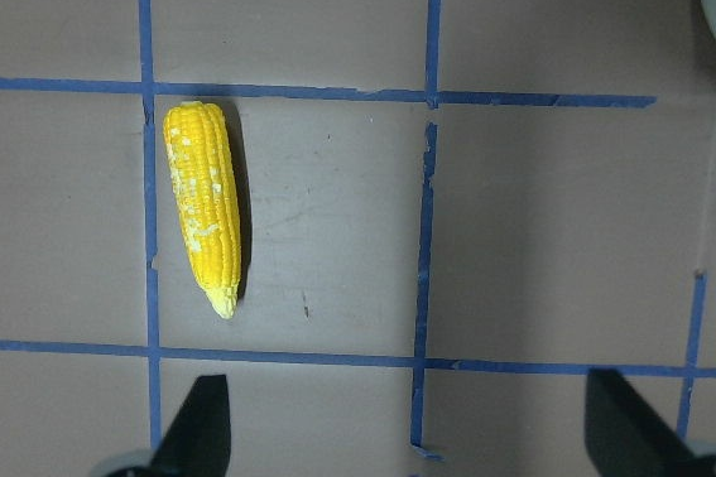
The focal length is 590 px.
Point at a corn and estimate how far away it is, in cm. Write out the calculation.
Pixel: (195, 130)
Edge pixels: (190, 103), (225, 318)
Span in pixels = sqrt((225 - 190)^2 + (318 - 103)^2) = 218 px
Actual span ≈ 18.1 cm
Distance from the camera = focal length * actual span / span in pixels = 590 * 18.1 / 218 = 49.0 cm
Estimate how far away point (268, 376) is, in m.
0.53
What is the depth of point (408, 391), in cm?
52.9
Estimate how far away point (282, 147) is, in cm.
49.4
